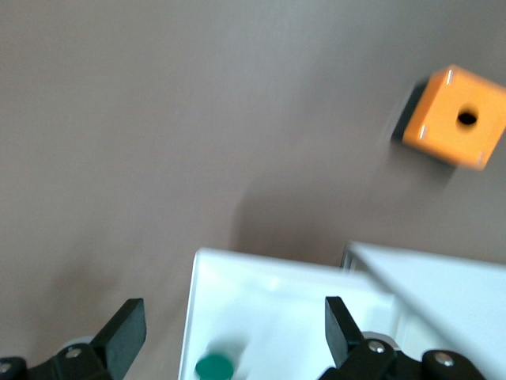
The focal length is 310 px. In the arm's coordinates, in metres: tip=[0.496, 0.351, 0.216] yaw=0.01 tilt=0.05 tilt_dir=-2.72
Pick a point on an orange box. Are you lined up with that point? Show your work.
Orange box: pixel (457, 122)
Going straight down, the gripper lands at: (251, 215)
Error right in the image ~ 0.211 m
Error up in the image ~ 0.105 m
Image right, in the arm's axes = (cos(yaw), sin(yaw)) = (cos(0.01), sin(0.01)) = (1.000, 0.010)
Image up, in the arm's axes = (-sin(yaw), cos(yaw)) = (-0.010, 1.000)
Move = error right * image right + error up * image up = 0.211 * (1.000, 0.010) + 0.105 * (-0.010, 1.000) = (0.210, 0.107) m
Goal = tip + move = (0.496, 0.351) + (0.210, 0.107) = (0.706, 0.458) m
Distance to move = sqrt(0.210**2 + 0.107**2) = 0.236 m
Lined up (within 0.02 m)? 0.236 >= 0.02, so no
